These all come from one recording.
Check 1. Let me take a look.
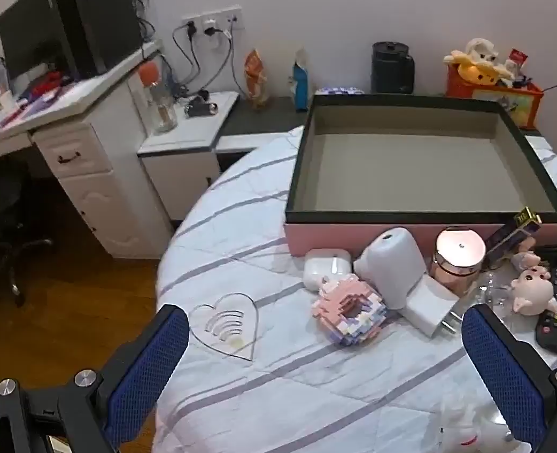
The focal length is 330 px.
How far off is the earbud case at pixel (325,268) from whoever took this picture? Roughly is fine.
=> about 291mm
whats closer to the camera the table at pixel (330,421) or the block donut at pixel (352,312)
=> the table
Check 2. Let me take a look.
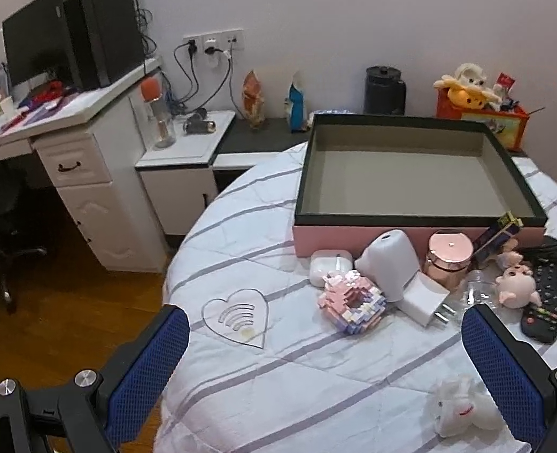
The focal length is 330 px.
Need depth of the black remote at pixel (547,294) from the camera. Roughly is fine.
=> about 251mm
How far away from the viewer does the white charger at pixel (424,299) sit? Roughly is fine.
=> about 275mm
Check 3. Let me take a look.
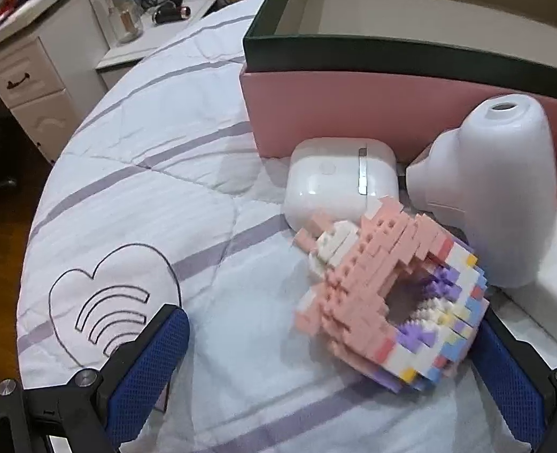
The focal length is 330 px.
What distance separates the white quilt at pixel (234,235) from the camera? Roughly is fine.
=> about 127mm
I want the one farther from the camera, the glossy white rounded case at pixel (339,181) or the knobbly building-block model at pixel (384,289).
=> the glossy white rounded case
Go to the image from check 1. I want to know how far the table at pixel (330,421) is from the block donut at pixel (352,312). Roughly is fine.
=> about 90mm
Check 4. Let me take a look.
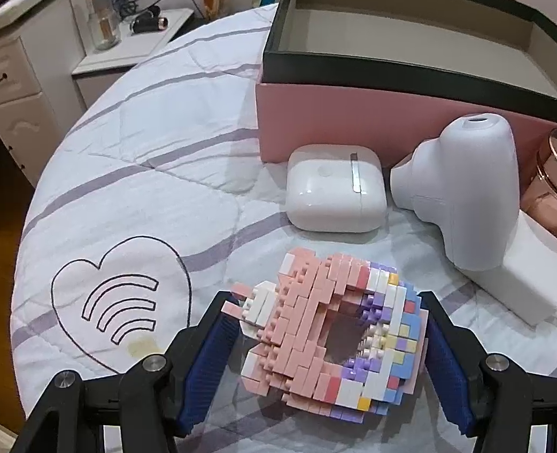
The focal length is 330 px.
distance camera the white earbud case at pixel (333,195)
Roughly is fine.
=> about 131mm
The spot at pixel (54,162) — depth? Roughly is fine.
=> about 168mm
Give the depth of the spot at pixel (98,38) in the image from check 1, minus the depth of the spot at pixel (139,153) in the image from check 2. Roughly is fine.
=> -299mm
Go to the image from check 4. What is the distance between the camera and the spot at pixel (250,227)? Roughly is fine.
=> about 139mm
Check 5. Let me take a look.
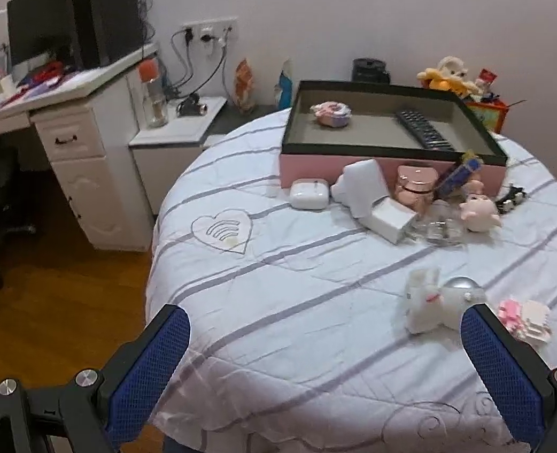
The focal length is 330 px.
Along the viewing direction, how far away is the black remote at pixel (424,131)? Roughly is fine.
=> about 455mm
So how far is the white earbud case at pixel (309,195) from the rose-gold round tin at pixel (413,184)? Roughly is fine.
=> about 113mm
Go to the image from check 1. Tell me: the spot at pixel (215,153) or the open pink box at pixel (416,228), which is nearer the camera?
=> the open pink box at pixel (416,228)
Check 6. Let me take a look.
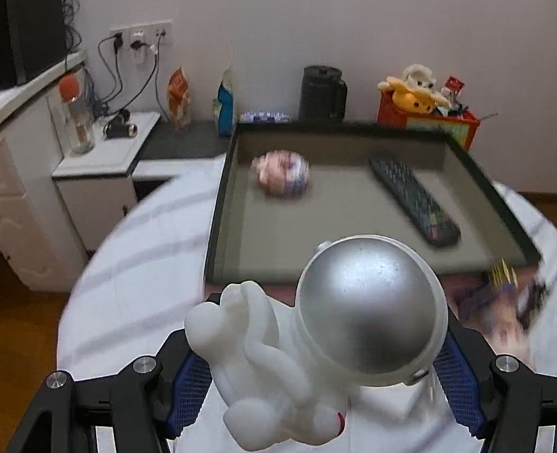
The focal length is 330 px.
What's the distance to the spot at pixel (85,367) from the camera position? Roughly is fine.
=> about 207mm
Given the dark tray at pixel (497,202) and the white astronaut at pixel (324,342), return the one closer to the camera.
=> the white astronaut
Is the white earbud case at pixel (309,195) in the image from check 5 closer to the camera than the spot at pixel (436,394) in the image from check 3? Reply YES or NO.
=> NO
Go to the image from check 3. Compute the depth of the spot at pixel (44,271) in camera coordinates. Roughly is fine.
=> about 128mm
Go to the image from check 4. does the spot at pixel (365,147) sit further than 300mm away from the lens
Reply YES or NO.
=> NO
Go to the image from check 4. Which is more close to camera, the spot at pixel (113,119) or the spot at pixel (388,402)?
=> the spot at pixel (388,402)
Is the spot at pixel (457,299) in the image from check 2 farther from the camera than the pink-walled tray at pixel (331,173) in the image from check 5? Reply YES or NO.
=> NO
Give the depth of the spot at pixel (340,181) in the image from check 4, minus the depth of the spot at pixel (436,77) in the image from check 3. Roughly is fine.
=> 33mm
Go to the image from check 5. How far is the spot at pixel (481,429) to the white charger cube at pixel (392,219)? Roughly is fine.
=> about 217mm
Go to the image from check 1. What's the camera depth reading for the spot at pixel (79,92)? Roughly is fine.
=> about 840mm
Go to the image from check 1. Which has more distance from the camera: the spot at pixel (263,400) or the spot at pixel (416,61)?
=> the spot at pixel (416,61)
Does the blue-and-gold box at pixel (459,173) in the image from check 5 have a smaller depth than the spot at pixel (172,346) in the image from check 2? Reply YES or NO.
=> NO
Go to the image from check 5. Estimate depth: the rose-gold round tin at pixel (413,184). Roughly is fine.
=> about 317mm
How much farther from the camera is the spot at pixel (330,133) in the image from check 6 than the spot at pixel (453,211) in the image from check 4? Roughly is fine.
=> 277mm
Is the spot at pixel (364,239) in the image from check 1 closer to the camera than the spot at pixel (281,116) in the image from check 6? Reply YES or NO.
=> YES
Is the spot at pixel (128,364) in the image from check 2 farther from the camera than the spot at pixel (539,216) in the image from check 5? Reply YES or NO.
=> NO
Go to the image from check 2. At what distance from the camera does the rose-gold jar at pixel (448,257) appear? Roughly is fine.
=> about 273mm
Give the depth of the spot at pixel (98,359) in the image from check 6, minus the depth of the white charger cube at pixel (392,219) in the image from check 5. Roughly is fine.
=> -103mm
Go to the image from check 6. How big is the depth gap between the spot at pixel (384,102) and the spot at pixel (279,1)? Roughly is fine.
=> about 158mm
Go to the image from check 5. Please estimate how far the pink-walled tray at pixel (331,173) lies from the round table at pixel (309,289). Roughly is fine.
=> about 151mm
